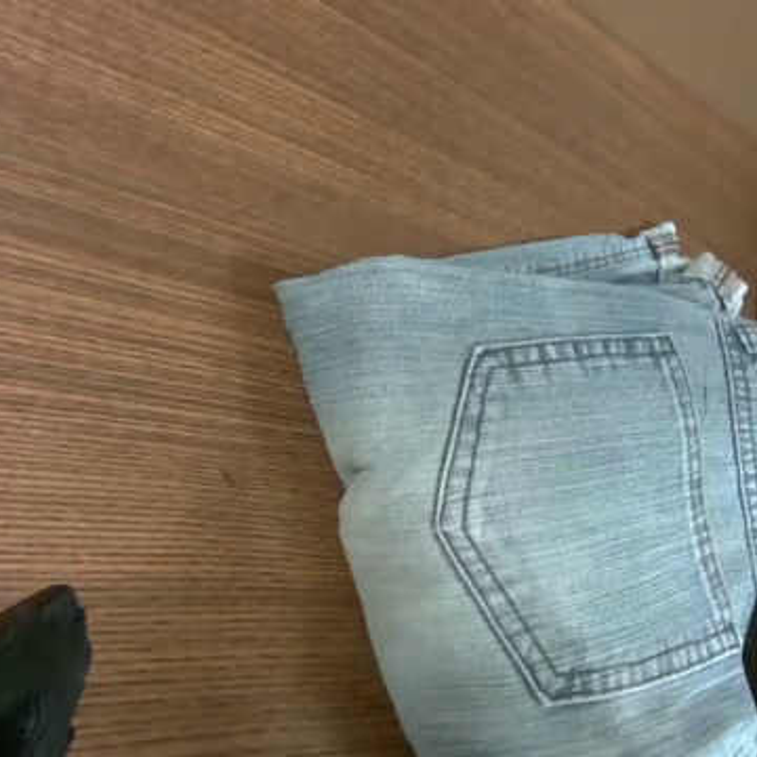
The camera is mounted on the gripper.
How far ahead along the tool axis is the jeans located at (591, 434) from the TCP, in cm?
That'd be 15.4 centimetres.
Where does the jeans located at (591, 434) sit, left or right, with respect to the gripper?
Hmm, right.
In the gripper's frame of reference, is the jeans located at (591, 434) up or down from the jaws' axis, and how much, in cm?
Shift 6.0 centimetres down.
